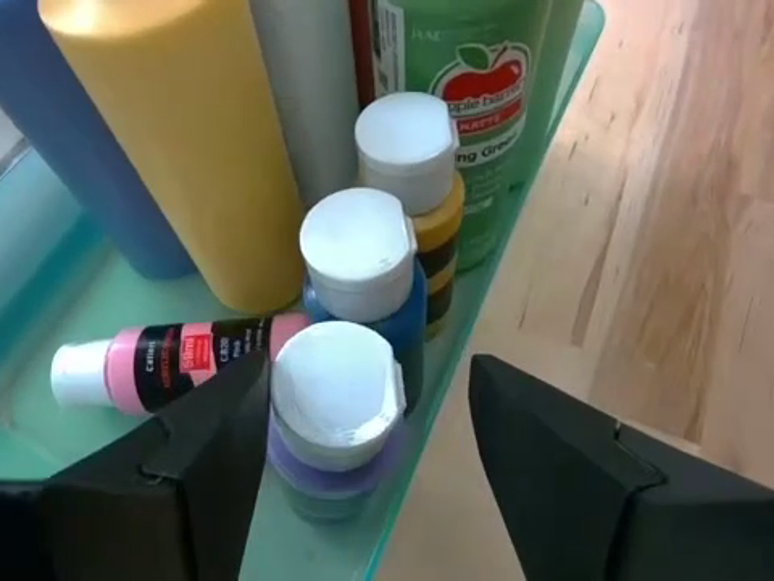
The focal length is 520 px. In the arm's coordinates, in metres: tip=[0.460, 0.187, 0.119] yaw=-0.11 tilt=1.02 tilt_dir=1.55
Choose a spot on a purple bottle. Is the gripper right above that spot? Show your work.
Purple bottle: at (331, 423)
Going straight down, the gripper lands at: (374, 386)
Error right in the picture ≈ -0.009 m
Error up in the picture ≈ -0.010 m
Picture right, in the arm's axes = (cos(yaw), sin(yaw)) = (cos(-0.11), sin(-0.11)) = (0.994, -0.110)
Picture up, in the arm's axes = (-sin(yaw), cos(yaw)) = (0.110, 0.994)
Move = error right × picture right + error up × picture up = -0.009 × (0.994, -0.110) + (-0.010) × (0.110, 0.994) = (-0.010, -0.009) m
Goal = tip + move = (0.460, 0.187) + (-0.010, -0.009) = (0.450, 0.178) m
Length of the move = √((-0.010)² + (-0.009)²) = 0.013 m
Lined up (within 0.02 m)? 0.013 < 0.02, so yes
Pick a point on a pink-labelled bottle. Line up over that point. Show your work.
Pink-labelled bottle: at (170, 352)
Going straight down, the gripper lands at: (374, 386)
Error right in the picture ≈ -0.072 m
Error up in the picture ≈ 0.044 m
Picture right, in the arm's axes = (cos(yaw), sin(yaw)) = (cos(-0.11), sin(-0.11)) = (0.994, -0.110)
Picture up, in the arm's axes = (-sin(yaw), cos(yaw)) = (0.110, 0.994)
Move = error right × picture right + error up × picture up = -0.072 × (0.994, -0.110) + 0.044 × (0.110, 0.994) = (-0.067, 0.052) m
Goal = tip + move = (0.460, 0.187) + (-0.067, 0.052) = (0.393, 0.239) m
Length of the move = √((-0.067)² + 0.052²) = 0.085 m
Lined up already (within 0.02 m)? 0.085 ≥ 0.02, so no
